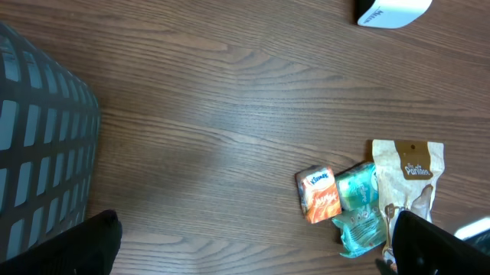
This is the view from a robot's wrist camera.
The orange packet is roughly 0.06 m across.
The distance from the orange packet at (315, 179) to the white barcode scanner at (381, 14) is 0.27 m.
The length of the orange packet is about 0.08 m.
